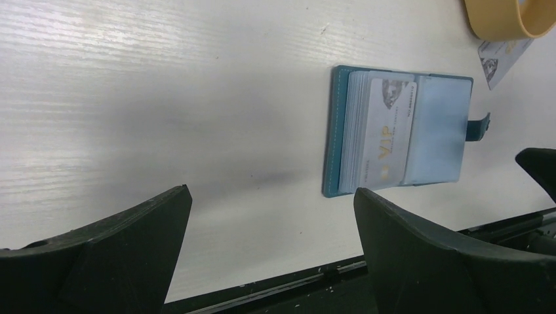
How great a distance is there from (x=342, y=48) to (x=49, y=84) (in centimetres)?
18.2

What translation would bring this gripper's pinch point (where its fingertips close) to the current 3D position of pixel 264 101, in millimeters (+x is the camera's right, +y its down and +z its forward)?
(-7, -57, 44)

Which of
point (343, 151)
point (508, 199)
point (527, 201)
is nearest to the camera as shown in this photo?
point (343, 151)

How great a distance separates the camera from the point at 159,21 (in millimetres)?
156

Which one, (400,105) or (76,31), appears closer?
(76,31)

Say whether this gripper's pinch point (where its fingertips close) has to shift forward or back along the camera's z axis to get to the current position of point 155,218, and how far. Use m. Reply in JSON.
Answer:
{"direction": "back", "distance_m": 0.041}

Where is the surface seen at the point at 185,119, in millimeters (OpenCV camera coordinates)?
(-59, -25, 174)

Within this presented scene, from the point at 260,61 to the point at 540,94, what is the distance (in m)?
0.374

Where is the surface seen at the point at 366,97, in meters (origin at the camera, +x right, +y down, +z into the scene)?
(0.063, -0.046, 0.211)

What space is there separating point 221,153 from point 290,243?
9.7 centimetres

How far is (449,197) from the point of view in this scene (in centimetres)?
31.8

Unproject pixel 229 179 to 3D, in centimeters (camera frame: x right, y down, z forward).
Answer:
(-3.6, 1.3, 19.6)

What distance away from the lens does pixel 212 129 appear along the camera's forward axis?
0.600 feet

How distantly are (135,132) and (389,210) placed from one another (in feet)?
0.466

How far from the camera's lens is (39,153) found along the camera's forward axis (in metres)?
0.146

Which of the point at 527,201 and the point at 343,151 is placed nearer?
the point at 343,151

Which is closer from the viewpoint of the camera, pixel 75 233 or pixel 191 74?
pixel 75 233

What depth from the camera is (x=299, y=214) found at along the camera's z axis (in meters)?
0.231

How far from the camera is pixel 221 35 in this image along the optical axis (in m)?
0.172

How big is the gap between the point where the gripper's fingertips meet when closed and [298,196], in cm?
7.9

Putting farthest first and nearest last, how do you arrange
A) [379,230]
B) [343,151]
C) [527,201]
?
1. [527,201]
2. [343,151]
3. [379,230]

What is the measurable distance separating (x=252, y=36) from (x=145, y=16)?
62mm

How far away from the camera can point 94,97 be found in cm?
15.1

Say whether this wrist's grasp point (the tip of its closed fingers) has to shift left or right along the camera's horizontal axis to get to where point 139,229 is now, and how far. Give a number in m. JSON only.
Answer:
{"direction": "left", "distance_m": 0.044}

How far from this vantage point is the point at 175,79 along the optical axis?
16.6 centimetres

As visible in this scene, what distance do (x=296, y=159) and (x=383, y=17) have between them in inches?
5.13

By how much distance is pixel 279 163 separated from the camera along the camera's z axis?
21.1cm
